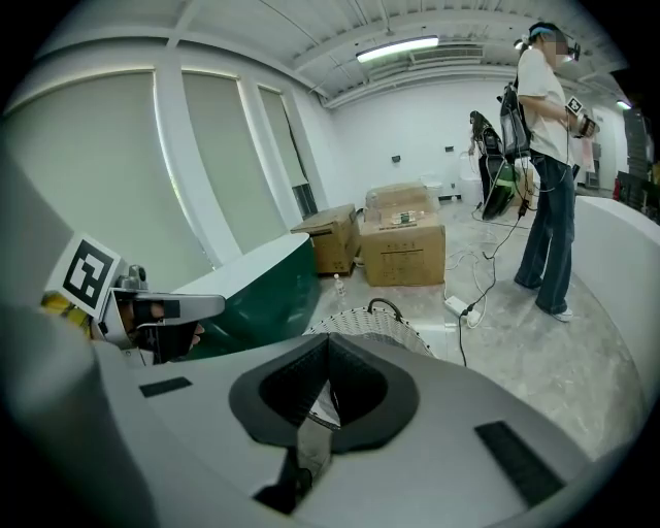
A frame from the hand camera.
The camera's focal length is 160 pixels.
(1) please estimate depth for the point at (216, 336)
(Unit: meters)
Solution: 0.44 meters
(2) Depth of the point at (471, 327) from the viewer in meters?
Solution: 0.62 meters
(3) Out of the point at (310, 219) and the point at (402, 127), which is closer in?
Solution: the point at (310, 219)
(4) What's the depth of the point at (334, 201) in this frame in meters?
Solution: 2.59 meters
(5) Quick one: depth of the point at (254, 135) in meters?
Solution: 1.37 meters
